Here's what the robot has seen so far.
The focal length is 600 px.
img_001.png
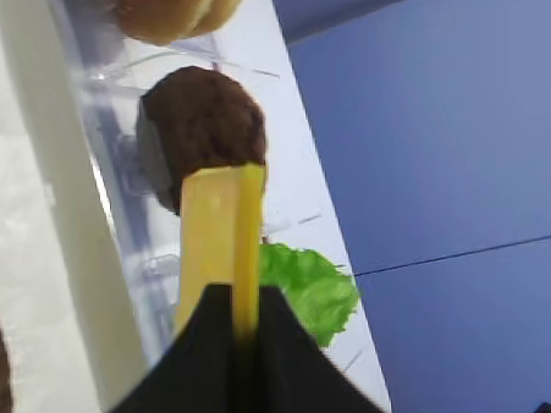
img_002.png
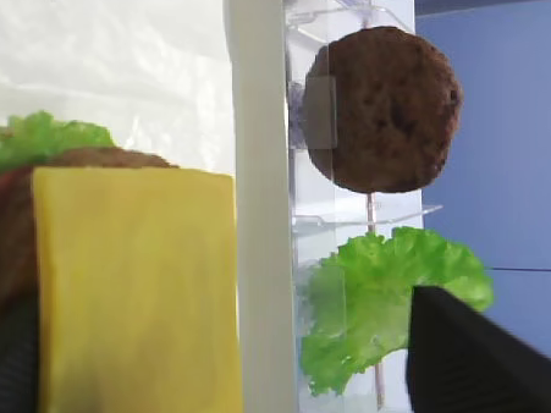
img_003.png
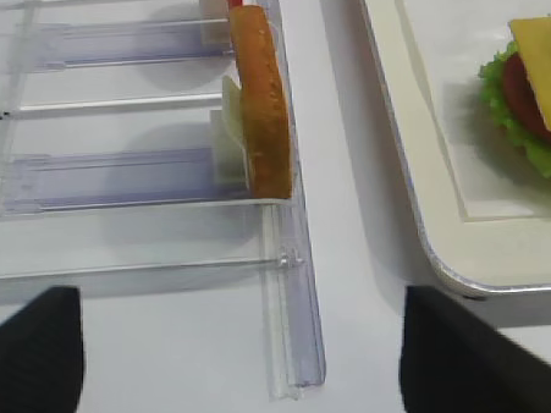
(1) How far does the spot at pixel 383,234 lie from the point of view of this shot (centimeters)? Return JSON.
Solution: {"result_cm": 32.6}
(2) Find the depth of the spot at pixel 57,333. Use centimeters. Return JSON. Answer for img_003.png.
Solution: {"result_cm": 10.3}
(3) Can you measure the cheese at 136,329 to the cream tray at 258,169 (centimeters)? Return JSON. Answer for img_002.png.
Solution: {"result_cm": 15.2}
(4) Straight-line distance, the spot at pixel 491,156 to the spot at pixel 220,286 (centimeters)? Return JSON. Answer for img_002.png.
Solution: {"result_cm": 85.0}
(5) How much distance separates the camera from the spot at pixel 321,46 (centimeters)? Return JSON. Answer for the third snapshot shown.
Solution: {"result_cm": 40.4}
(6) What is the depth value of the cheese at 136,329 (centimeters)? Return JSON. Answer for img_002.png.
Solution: {"result_cm": 13.6}
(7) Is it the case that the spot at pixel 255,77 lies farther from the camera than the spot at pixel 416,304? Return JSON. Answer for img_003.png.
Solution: {"result": true}
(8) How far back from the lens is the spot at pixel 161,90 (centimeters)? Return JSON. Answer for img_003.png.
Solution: {"result_cm": 38.3}
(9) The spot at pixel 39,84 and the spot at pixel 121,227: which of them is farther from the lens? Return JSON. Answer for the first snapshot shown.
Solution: {"result": "spot at pixel 121,227"}
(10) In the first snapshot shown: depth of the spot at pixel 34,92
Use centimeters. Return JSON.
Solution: {"result_cm": 29.1}
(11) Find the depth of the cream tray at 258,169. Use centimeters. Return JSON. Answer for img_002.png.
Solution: {"result_cm": 27.9}
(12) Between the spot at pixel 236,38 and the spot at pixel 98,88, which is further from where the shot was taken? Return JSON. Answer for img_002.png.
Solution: {"result": "spot at pixel 236,38"}
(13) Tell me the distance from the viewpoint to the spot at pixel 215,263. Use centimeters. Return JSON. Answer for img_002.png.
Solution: {"result_cm": 17.2}
